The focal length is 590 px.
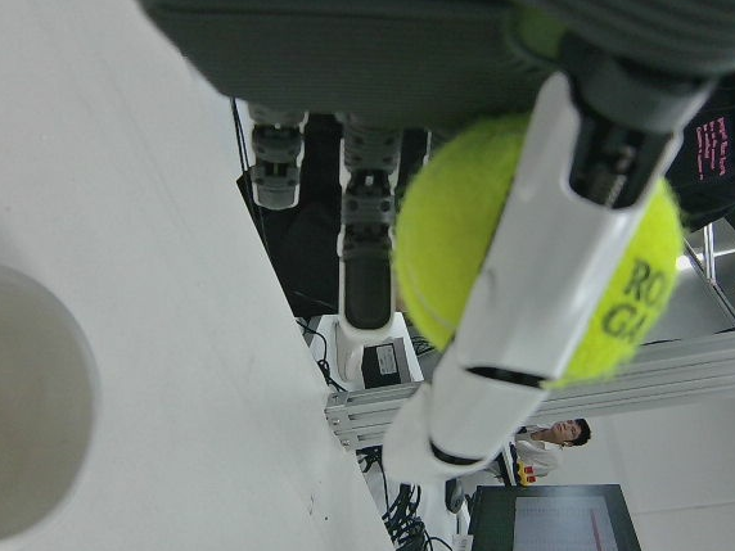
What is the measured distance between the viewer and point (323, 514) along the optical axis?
0.636m

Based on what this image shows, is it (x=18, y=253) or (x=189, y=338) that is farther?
(x=189, y=338)

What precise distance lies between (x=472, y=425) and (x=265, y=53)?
6.7 cm

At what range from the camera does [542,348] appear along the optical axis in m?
0.087

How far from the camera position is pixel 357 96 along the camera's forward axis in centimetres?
8.9

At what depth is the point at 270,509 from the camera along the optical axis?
1.741 ft

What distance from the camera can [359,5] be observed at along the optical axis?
0.074 metres

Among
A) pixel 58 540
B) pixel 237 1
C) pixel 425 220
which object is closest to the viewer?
pixel 237 1

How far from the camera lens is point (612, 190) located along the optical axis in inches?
2.90

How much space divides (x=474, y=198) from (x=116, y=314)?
35.0 centimetres

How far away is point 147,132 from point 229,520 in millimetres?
308

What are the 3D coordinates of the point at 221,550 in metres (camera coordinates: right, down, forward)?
(-0.109, 0.206, 0.449)

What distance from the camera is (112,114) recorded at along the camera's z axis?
16.91 inches

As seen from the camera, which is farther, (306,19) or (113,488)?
(113,488)

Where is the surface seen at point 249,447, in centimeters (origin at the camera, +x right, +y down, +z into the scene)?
(-10.1, 14.9, 51.8)

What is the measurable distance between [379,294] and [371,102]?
114 millimetres

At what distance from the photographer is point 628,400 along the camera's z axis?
2.117ft

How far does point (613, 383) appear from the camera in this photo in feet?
2.116

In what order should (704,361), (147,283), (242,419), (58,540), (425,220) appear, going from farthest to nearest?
(704,361), (242,419), (147,283), (58,540), (425,220)

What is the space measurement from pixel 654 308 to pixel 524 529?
3.577 ft

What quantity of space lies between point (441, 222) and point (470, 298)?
1.6 cm

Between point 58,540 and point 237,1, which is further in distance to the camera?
point 58,540

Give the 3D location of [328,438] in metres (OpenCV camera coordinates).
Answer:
(-0.045, 0.188, 0.688)
